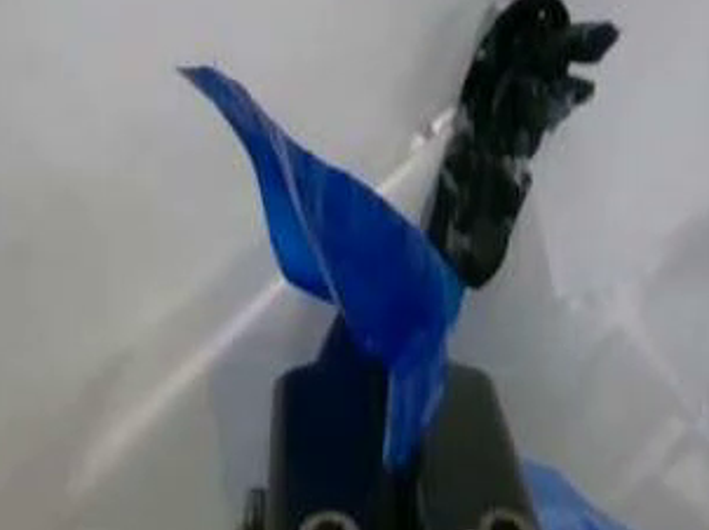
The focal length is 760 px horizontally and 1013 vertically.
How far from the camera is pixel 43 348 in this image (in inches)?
13.94

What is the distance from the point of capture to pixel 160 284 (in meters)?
0.362

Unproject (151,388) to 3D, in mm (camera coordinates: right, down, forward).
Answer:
(-97, 44, 352)

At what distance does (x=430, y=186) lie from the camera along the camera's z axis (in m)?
0.362

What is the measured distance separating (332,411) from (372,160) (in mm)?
268

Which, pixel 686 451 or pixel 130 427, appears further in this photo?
pixel 686 451

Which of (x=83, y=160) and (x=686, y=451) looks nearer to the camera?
(x=83, y=160)

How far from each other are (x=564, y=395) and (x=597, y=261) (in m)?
0.064

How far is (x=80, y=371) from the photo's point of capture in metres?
0.366

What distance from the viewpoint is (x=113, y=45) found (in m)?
0.310

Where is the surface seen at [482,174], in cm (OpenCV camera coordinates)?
(5.9, -3.1, 37.0)

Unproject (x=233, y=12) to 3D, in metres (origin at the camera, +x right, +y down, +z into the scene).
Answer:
(-0.051, -0.078, 0.323)

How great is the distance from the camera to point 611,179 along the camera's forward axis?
0.439m

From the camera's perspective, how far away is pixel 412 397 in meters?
0.112

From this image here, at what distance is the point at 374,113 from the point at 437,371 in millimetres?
257

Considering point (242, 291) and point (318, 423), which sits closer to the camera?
point (318, 423)

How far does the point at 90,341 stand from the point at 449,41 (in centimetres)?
20.1

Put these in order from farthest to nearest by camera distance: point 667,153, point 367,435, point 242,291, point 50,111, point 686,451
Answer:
point 686,451 > point 667,153 > point 242,291 > point 50,111 > point 367,435

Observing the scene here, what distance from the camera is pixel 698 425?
1.888 ft

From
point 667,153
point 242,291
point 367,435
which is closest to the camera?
point 367,435

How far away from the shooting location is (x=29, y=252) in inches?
13.08

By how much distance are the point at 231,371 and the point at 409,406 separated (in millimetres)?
251

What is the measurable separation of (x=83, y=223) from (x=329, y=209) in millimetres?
254
